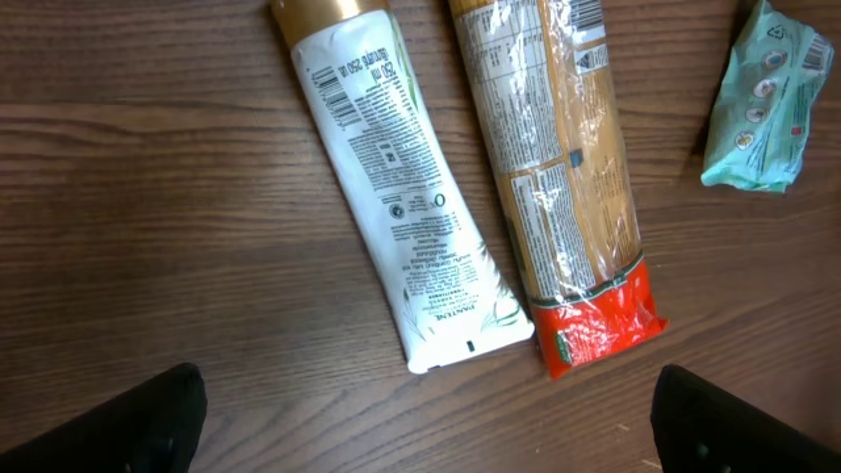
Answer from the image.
The horizontal and vertical correction to target the teal packet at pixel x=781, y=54 is 23.1 centimetres right and 5.9 centimetres up.
The gap from the gripper tips to the tube at pixel x=456, y=310 is around 13.0 centimetres.
Ignoring sideways offset, the teal packet is ahead of the fingertips along the approach axis by 22.6 centimetres.
